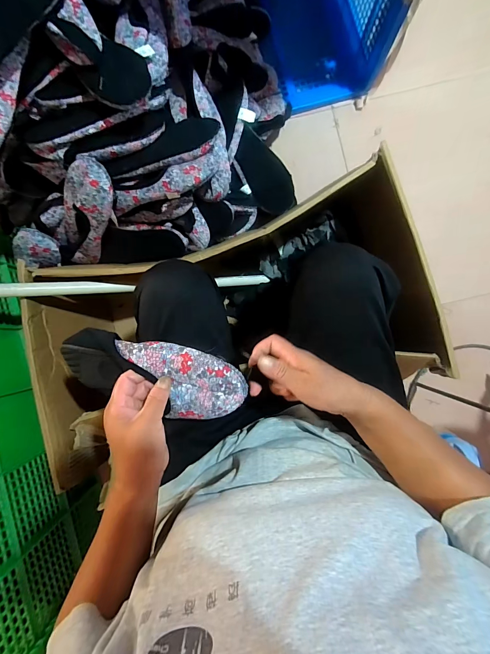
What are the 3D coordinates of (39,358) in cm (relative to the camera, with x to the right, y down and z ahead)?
(-39.0, 6.1, 58.9)

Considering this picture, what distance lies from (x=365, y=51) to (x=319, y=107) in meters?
0.155

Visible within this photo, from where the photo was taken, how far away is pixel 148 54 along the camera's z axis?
0.515 meters

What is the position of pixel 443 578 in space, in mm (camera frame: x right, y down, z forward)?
(145, 183, 227)

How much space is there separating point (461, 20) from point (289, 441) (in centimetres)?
157.4

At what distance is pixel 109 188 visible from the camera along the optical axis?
53.1 centimetres

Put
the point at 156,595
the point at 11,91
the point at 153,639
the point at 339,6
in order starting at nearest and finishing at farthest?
1. the point at 153,639
2. the point at 156,595
3. the point at 11,91
4. the point at 339,6

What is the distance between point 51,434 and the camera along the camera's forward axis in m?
0.584

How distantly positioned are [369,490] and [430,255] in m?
0.964

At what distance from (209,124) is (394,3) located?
20.51 inches

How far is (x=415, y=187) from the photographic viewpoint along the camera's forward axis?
1.085 meters

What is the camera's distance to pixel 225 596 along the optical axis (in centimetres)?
24.0

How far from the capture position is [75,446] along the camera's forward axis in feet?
1.998

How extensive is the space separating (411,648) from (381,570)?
0.058 meters

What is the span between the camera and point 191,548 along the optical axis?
28.7cm

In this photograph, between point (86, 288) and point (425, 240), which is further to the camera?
point (425, 240)

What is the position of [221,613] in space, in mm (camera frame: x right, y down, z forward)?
(-18, 212, 230)

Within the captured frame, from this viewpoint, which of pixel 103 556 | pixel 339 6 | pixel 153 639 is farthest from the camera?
pixel 339 6

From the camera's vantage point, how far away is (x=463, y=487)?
35.0 centimetres

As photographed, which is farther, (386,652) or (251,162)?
(251,162)

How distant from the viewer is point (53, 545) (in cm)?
65.5

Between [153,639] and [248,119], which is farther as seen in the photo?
[248,119]
